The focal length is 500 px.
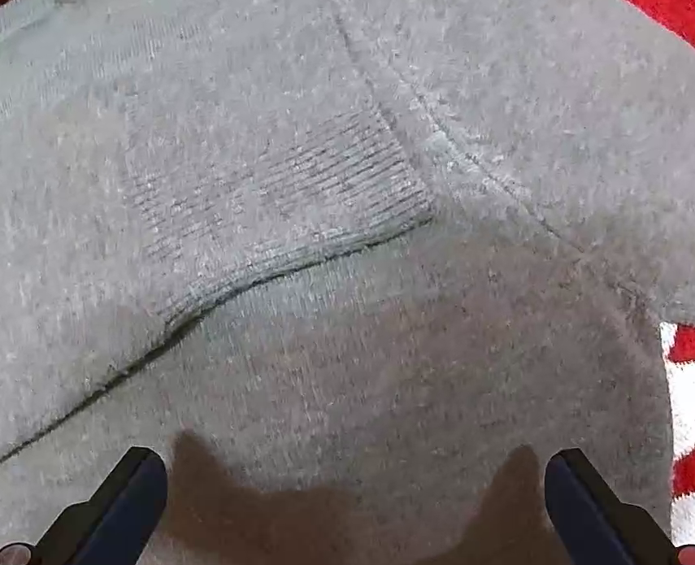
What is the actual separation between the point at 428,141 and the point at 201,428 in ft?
0.346

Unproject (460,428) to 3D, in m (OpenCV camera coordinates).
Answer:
(0.030, 0.039, 0.128)

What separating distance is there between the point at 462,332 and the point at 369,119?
0.222 ft

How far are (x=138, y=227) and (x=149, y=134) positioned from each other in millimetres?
32

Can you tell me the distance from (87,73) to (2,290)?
83 mm

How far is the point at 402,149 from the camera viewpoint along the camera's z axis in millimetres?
142

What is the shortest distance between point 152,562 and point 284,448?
0.172ft

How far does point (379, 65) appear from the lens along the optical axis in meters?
0.149

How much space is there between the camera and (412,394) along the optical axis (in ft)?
0.424

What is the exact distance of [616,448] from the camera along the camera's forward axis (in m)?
0.125

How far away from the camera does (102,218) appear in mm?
138

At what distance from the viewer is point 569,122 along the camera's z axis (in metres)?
0.149

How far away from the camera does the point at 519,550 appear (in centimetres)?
12.1

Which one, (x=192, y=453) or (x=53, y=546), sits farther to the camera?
(x=192, y=453)

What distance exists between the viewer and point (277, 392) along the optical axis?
129 millimetres

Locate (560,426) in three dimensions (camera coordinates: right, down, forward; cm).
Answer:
(6.0, 4.0, 12.8)

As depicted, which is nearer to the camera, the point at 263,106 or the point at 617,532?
the point at 617,532

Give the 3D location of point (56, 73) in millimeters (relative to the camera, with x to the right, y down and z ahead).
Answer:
(-111, -81, 155)

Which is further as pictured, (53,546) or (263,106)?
(263,106)

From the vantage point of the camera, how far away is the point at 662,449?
12.5 centimetres

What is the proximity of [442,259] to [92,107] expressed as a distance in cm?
12.8
